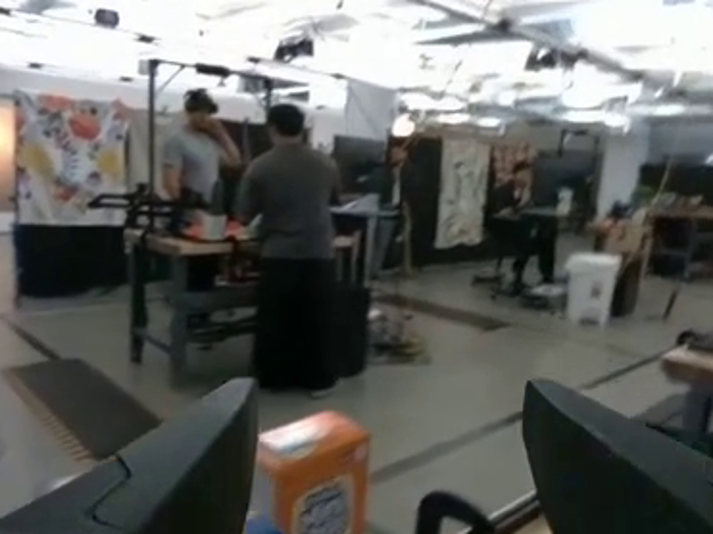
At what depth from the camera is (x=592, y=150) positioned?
19.328 feet

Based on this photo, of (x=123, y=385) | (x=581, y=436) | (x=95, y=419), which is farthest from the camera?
(x=123, y=385)

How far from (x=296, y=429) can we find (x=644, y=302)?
248.83 inches

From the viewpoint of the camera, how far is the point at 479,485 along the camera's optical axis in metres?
2.670

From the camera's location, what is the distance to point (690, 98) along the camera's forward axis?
18.355 ft

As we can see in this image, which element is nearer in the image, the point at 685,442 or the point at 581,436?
the point at 581,436

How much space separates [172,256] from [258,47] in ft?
8.877

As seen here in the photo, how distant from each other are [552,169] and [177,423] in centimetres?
624.8

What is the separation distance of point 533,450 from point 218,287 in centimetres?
363.2

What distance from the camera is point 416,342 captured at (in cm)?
461.1

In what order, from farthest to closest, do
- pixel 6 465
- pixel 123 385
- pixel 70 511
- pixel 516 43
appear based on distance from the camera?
pixel 516 43, pixel 123 385, pixel 6 465, pixel 70 511

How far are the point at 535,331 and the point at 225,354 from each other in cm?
270.3

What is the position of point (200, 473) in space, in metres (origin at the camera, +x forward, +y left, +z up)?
(0.073, 0.019, -0.025)

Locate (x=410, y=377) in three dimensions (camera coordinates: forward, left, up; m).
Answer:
(4.007, -0.345, -0.718)

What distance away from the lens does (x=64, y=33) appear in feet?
15.912

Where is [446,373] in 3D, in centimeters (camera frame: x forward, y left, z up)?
(414.5, -60.0, -71.7)

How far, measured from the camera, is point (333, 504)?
35.6 cm

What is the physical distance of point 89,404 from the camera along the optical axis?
122.00 inches

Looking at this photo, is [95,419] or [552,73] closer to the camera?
[95,419]

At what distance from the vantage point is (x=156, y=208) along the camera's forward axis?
3598 mm

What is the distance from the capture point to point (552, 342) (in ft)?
16.672

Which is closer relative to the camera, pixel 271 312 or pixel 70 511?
pixel 70 511

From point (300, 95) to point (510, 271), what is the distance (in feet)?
8.668
